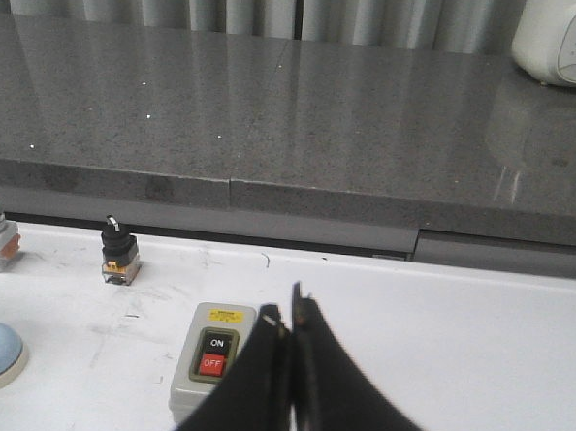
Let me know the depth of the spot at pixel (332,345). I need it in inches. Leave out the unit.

3.5

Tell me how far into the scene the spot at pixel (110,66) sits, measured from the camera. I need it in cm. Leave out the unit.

81.3

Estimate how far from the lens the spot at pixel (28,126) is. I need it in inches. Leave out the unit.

24.0

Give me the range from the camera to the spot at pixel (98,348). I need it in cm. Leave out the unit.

44.9

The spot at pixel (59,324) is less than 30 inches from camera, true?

Yes

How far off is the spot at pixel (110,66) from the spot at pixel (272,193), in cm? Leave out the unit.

46.1

